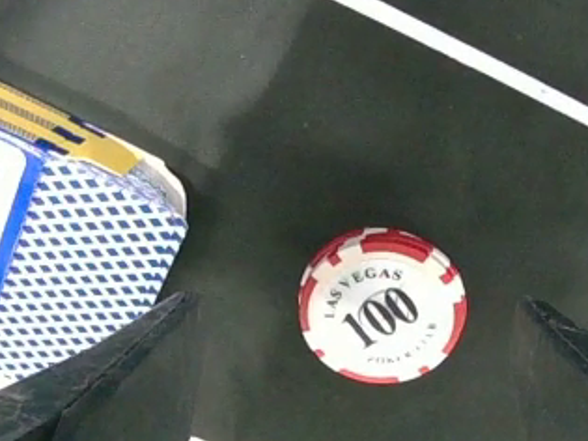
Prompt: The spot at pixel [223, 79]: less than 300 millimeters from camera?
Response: Yes.

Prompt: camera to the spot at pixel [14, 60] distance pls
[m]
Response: 0.175 meters.

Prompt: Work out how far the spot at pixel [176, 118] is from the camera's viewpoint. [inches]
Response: 6.9 inches.

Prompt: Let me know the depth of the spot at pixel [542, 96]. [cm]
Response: 16.0 centimeters.

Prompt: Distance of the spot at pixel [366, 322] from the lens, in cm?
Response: 18.1 centimeters.

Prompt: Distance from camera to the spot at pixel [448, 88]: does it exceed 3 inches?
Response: Yes.

